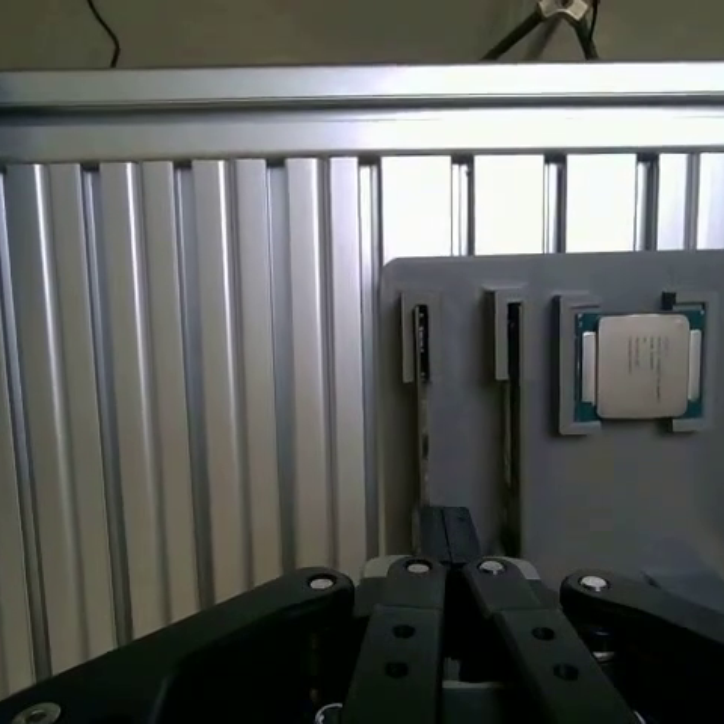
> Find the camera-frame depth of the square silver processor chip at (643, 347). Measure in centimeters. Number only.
23.9
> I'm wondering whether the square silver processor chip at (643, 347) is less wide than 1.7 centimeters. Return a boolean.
false
